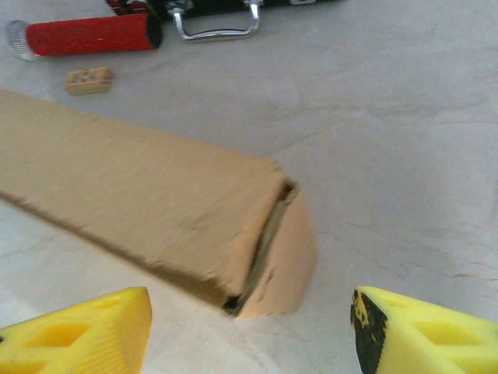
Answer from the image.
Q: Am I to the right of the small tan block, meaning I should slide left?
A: Yes
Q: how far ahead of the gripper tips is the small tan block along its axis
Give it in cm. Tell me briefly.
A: Around 33.2 cm to go.
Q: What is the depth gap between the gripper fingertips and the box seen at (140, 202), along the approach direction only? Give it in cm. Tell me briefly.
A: Around 2.5 cm forward.
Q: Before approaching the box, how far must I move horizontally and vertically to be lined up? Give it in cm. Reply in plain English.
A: 3.8 cm left and 2.1 cm up to line up with the box.
